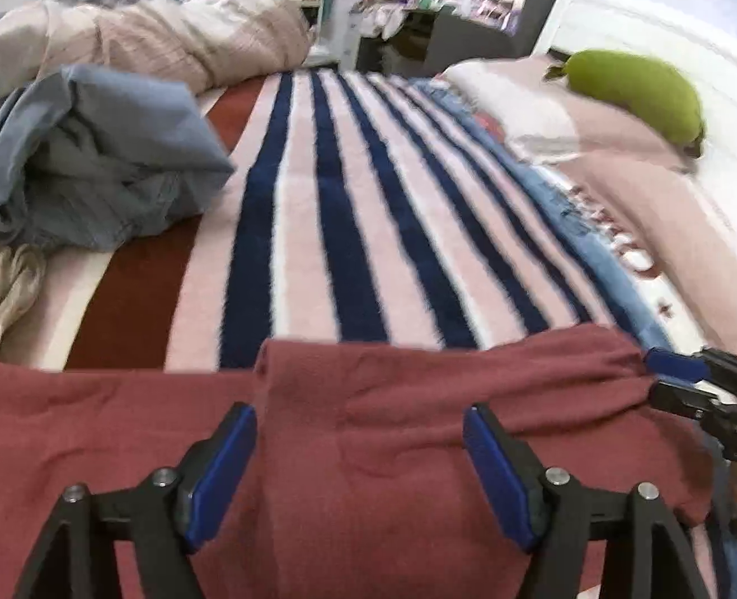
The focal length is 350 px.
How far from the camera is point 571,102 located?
0.538 metres

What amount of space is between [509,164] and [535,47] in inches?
38.27

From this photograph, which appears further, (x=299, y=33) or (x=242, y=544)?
(x=299, y=33)

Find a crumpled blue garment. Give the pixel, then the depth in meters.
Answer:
[83, 174], 0.177 meters

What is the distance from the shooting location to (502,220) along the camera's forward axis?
0.358m

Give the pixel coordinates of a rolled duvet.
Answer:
(150, 45)

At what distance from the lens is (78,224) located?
19.8cm

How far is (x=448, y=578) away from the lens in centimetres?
10.3

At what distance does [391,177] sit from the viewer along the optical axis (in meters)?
0.379

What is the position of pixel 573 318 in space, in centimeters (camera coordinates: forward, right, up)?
(26.2, 17.9, -1.5)

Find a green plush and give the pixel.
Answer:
(637, 95)

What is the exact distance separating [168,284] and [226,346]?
0.072 meters

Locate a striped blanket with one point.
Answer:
(340, 230)

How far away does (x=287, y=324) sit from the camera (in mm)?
207

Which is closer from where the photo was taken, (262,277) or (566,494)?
(566,494)

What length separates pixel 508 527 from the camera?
0.064 m

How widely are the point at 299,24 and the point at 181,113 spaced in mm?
707

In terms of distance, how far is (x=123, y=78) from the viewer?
0.142 meters

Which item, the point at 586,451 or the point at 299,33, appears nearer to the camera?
the point at 586,451

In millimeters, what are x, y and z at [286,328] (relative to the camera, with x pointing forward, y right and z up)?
(205, -50, -17)
